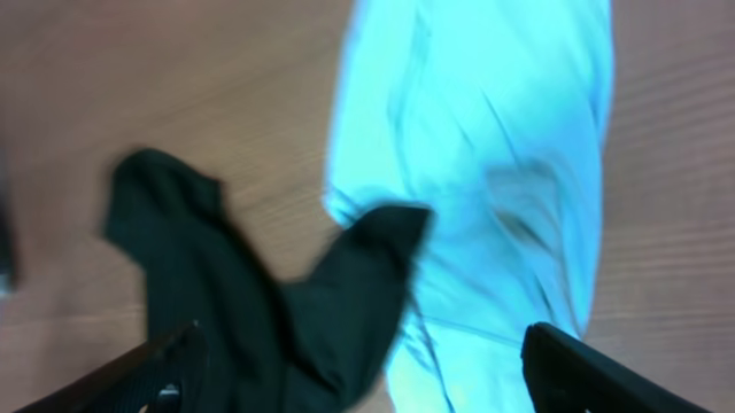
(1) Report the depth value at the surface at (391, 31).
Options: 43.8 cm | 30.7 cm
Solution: 30.7 cm
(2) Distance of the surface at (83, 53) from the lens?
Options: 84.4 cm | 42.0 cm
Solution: 42.0 cm
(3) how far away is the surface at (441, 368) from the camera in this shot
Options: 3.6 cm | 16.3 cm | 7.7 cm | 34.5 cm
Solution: 34.5 cm
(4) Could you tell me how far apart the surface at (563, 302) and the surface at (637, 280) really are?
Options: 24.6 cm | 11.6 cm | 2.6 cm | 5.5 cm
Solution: 5.5 cm
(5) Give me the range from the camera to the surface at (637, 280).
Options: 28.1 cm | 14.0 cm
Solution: 28.1 cm
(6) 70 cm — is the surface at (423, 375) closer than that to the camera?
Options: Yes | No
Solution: Yes
